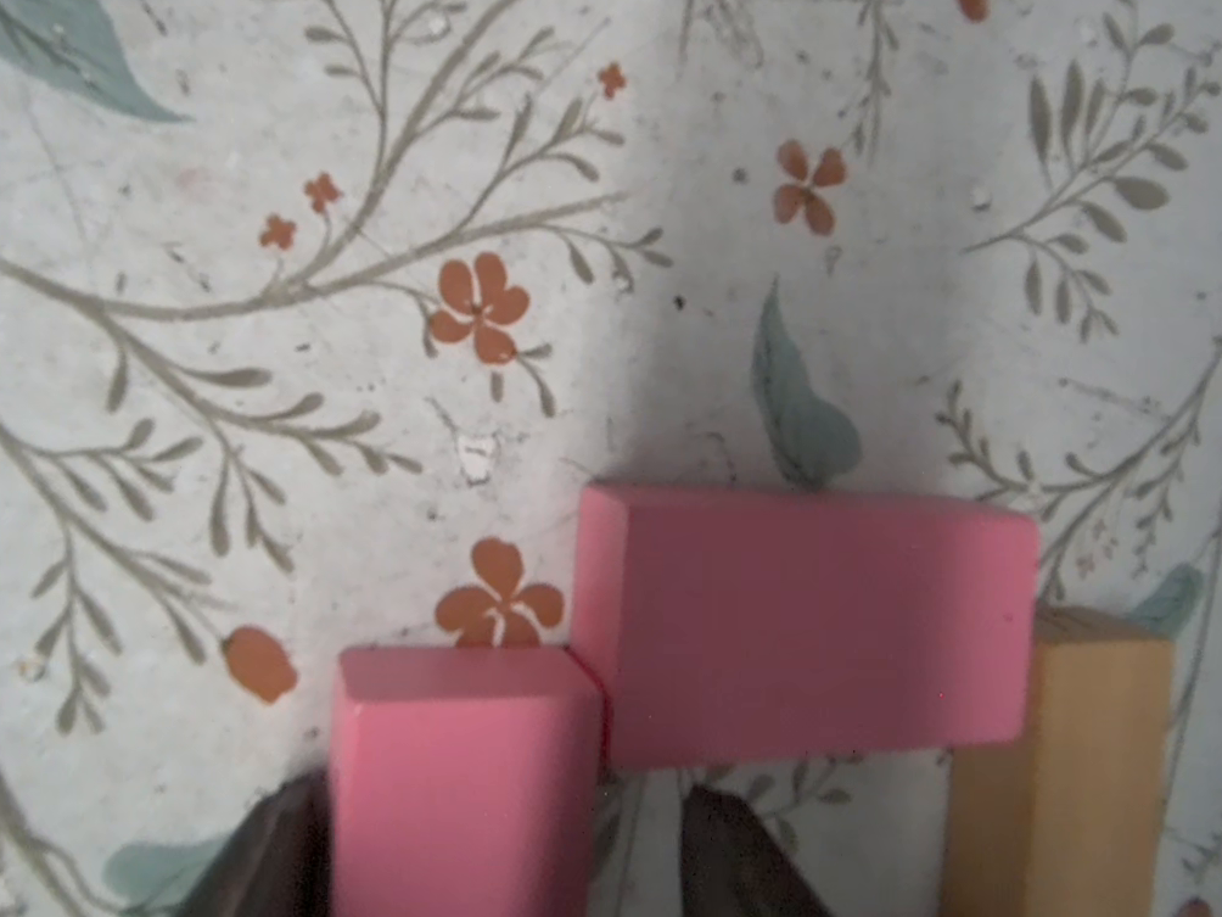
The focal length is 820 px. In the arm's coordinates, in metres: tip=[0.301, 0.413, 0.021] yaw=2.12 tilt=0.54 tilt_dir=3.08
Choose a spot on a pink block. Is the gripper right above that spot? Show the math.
Pink block: at (458, 857)
Going straight down, the gripper lands at: (516, 840)
Gap right in the image: about -0.009 m
Gap up in the image: about 0.004 m
Image right, in the arm's axes = (cos(yaw), sin(yaw)) = (cos(2.12), sin(2.12)) = (-0.522, 0.853)
Image up, in the arm's axes = (-sin(yaw), cos(yaw)) = (-0.853, -0.522)
Move = gap right * image right + gap up * image up = -0.009 * (-0.522, 0.853) + 0.004 * (-0.853, -0.522) = (0.001, -0.010) m
Target = tip + move = (0.301, 0.413) + (0.001, -0.010) = (0.302, 0.403) m
Distance to move = sqrt(0.001^2 + (-0.010)^2) = 0.010 m
Lined up (within 0.02 m)? 0.010 < 0.02, so yes
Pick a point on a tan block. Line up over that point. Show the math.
Tan block: at (1060, 857)
Going straight down, the gripper lands at: (516, 840)
Gap right in the image: about 0.078 m
Gap up in the image: about -0.012 m
Image right, in the arm's axes = (cos(yaw), sin(yaw)) = (cos(2.12), sin(2.12)) = (-0.522, 0.853)
Image up, in the arm's axes = (-sin(yaw), cos(yaw)) = (-0.853, -0.522)
Move = gap right * image right + gap up * image up = 0.078 * (-0.522, 0.853) + (-0.012) * (-0.853, -0.522) = (-0.030, 0.073) m
Target = tip + move = (0.301, 0.413) + (-0.030, 0.073) = (0.271, 0.486) m
Distance to move = sqrt((-0.030)^2 + 0.073^2) = 0.079 m
Lined up before the move (within 0.02 m)? 0.079 >= 0.02, so no
